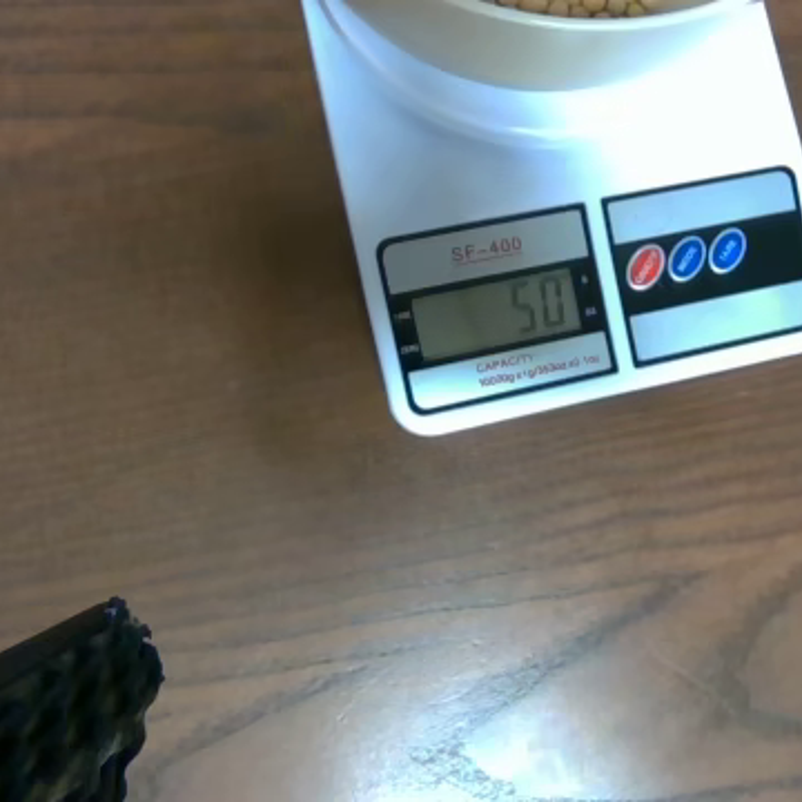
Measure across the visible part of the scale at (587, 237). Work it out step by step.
True size ≈ 14.9 cm
Edge pixels: (351, 222), (793, 127)
Apparent size = √((793 - 351)² + (222 - 127)²) = 452 px
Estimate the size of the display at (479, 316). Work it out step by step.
True size ≈ 5.0 cm
Edge pixels: (418, 329), (575, 298)
Apparent size = √((575 - 418)² + (329 - 298)²) = 160 px
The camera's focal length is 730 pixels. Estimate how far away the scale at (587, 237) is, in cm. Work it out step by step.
Depth = focal length × true size / apparent size = 730 × 14.9 / 452 = 24.1 cm
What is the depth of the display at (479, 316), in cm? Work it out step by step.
Depth = focal length × true size / apparent size = 730 × 5.0 / 160 = 22.8 cm
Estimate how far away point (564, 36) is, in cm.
15.2
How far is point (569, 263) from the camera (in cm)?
22.9
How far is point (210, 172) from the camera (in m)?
0.238
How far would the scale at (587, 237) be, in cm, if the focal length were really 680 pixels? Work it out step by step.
Depth = focal length × true size / apparent size = 680 × 14.9 / 452 = 22.4 cm
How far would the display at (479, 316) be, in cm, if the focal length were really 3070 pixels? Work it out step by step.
Depth = focal length × true size / apparent size = 3070 × 5.0 / 160 = 95.9 cm
